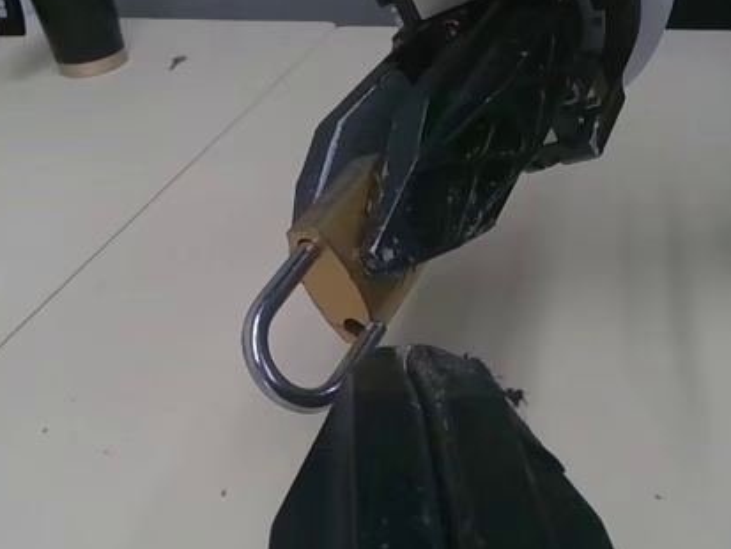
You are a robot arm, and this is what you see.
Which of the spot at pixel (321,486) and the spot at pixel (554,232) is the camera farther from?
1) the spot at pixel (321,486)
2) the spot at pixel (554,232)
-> 2) the spot at pixel (554,232)
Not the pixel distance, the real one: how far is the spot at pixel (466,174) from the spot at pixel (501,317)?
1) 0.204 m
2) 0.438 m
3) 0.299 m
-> 1) 0.204 m
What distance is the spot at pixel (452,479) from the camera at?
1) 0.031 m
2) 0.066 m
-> 2) 0.066 m
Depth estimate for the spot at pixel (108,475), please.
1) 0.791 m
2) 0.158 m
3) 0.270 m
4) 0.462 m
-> 3) 0.270 m
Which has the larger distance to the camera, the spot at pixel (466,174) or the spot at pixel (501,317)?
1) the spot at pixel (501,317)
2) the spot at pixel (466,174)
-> 1) the spot at pixel (501,317)
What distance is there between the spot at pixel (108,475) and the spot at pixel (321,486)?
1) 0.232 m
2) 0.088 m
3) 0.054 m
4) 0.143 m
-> 1) 0.232 m
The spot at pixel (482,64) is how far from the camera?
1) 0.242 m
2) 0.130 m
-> 2) 0.130 m
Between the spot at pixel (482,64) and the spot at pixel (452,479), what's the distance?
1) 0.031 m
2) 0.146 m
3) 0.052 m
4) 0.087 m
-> 4) 0.087 m
